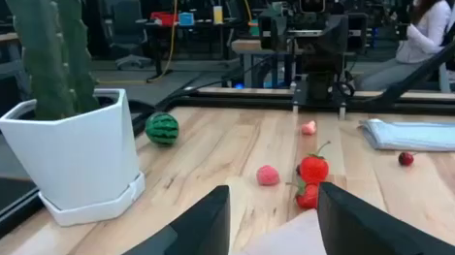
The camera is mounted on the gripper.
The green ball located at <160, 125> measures 5.9 centimetres across.
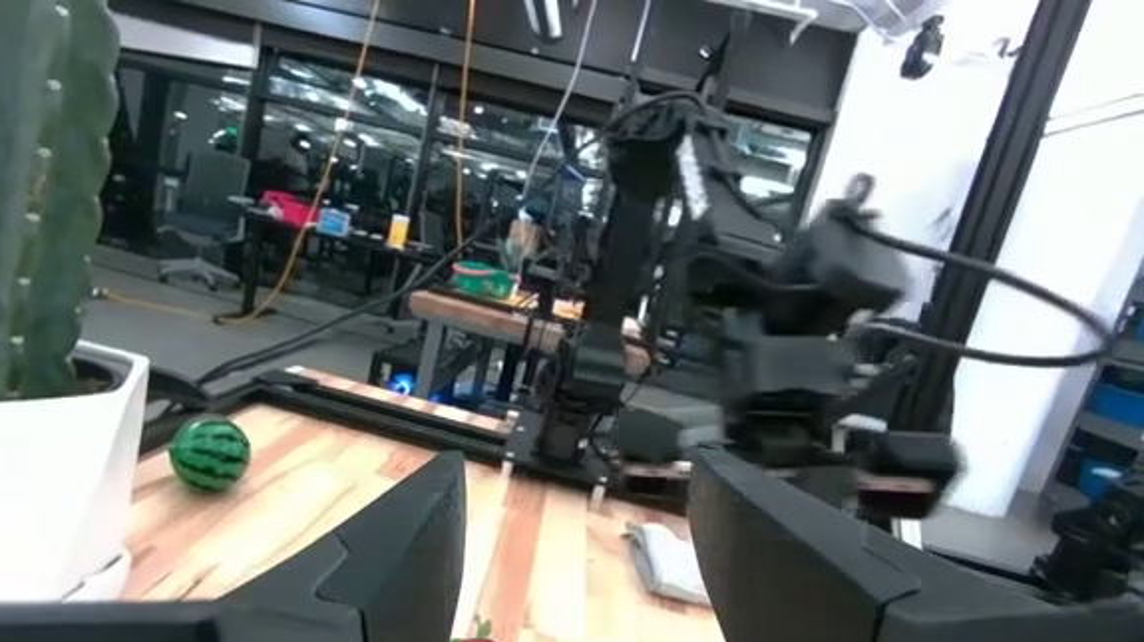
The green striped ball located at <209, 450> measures 6.1 centimetres across.
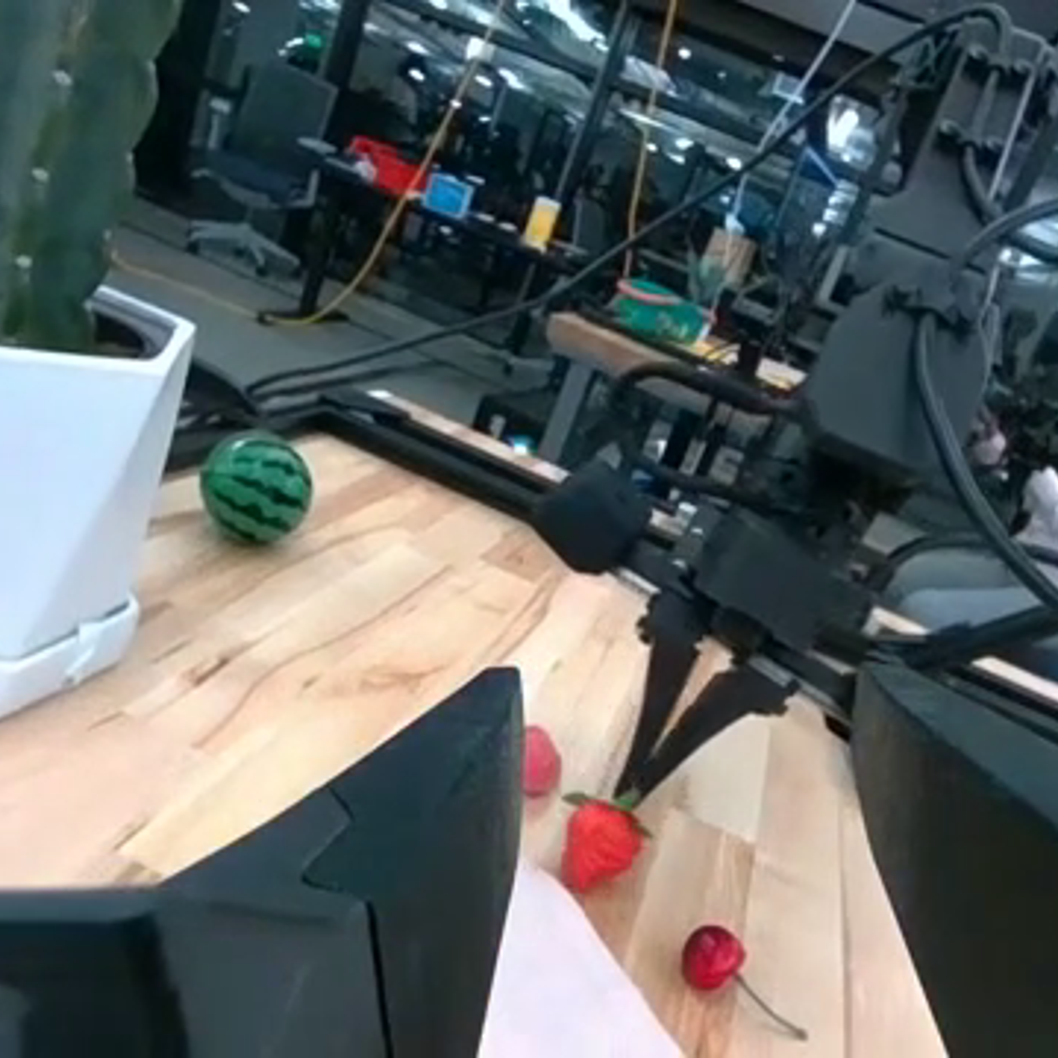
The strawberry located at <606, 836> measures 3.0 centimetres across.
